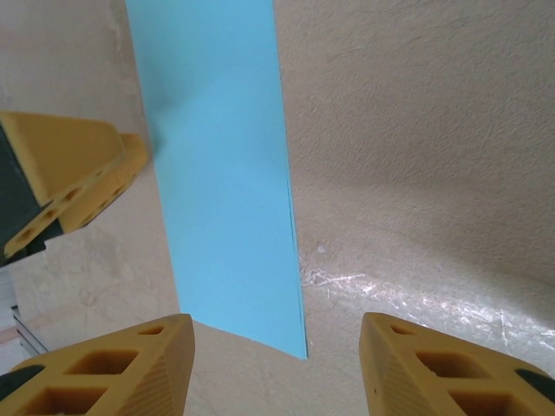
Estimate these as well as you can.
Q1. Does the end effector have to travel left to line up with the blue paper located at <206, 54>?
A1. yes

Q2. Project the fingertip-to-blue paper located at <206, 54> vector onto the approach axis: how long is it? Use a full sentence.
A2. The fingertips would draw even with the blue paper located at <206, 54> after a forward move of 10.6 centimeters.

